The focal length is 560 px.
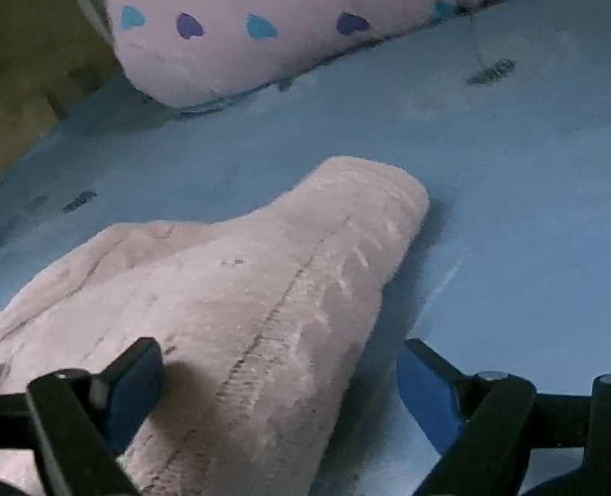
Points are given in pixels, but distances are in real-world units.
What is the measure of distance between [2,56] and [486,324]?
1.373m

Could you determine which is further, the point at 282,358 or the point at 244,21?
the point at 244,21

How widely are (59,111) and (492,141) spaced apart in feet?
4.232

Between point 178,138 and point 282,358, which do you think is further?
point 178,138

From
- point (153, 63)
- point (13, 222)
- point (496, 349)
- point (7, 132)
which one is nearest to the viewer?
point (496, 349)

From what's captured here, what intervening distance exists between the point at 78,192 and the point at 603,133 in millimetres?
770

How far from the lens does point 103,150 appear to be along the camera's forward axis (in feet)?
3.441

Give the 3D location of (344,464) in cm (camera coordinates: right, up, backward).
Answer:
(1.4, -7.6, -18.4)

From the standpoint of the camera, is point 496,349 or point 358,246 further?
point 358,246

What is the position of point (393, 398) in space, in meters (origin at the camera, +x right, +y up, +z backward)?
(0.033, -0.056, -0.200)

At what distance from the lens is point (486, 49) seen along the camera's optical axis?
51.9cm

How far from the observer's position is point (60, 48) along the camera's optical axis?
134.9 centimetres

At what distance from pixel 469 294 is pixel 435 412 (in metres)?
0.131

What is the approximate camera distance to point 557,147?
29.7 centimetres

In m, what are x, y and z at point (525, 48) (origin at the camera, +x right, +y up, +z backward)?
(0.209, 0.186, -0.473)

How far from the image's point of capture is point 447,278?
9.76 inches

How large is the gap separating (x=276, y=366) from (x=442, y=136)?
0.915 ft

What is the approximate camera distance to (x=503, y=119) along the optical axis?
36.6 centimetres

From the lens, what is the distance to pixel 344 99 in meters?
0.585

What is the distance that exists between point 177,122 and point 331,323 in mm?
813

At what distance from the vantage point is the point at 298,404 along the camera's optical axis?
0.157m

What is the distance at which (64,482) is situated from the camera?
0.062m

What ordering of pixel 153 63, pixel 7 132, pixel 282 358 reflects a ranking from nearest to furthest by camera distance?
pixel 282 358
pixel 153 63
pixel 7 132
